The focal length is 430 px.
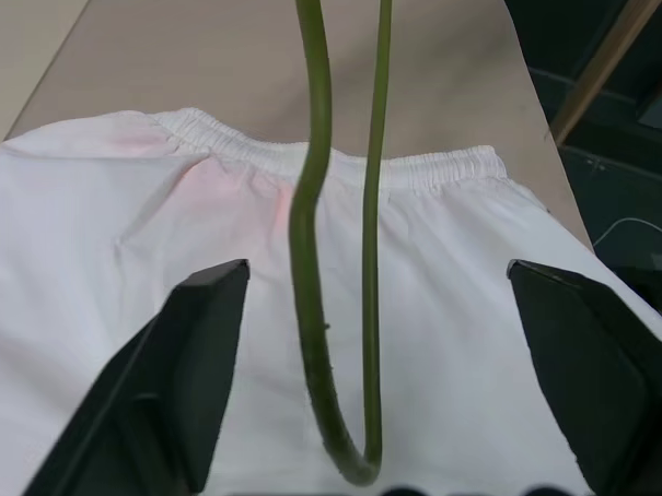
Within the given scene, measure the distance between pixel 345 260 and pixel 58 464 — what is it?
0.602 ft

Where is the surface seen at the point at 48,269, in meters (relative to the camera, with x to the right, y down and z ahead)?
(-0.141, 0.011, 0.213)

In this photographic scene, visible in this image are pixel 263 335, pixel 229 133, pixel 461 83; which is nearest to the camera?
pixel 263 335

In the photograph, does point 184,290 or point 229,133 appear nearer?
point 184,290

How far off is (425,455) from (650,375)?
0.497 ft

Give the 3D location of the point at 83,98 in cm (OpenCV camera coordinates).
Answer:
(-18.0, -10.9, 31.0)

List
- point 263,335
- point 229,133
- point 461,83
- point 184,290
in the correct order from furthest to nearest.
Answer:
point 461,83 > point 229,133 > point 263,335 > point 184,290

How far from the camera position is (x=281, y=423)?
187 millimetres

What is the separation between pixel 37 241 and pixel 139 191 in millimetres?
56

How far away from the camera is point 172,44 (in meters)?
0.350

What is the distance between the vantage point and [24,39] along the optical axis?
34.1 cm

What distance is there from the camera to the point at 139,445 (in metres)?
0.062

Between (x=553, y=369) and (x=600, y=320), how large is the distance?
0.018m

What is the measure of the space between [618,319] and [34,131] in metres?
0.276

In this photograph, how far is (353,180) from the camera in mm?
258

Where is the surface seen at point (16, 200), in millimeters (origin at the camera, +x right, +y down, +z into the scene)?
(-166, -25, 226)

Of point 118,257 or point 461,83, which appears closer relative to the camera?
point 118,257

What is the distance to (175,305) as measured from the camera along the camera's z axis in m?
0.076

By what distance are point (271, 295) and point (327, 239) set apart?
0.044 m

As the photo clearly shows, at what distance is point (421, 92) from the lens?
13.05 inches

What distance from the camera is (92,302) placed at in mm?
206

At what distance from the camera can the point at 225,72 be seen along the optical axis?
0.334 m

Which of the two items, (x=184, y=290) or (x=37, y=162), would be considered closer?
(x=184, y=290)
